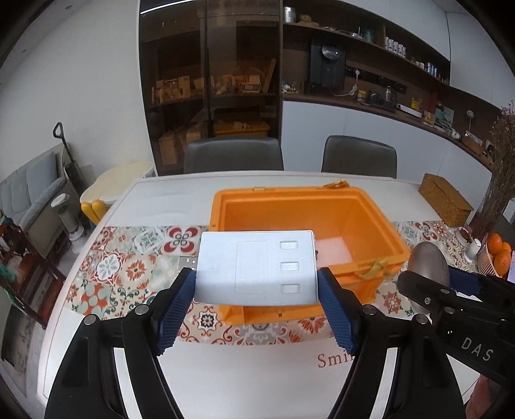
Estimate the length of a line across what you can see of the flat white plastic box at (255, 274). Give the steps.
Real size ≈ 4.7 cm
Edges: (255, 231), (256, 306)
Size in pixels = √((256 - 255)² + (306 - 231)²) = 75 px
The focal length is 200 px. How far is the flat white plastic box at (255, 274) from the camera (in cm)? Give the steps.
Depth = focal length · real size / size in pixels = 200 · 4.7 / 75 = 12.5 cm
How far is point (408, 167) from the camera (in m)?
1.185
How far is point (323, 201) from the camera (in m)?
0.366
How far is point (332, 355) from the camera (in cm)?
25.1
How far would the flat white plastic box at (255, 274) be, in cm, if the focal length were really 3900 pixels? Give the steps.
Depth = focal length · real size / size in pixels = 3900 · 4.7 / 75 = 244.4 cm
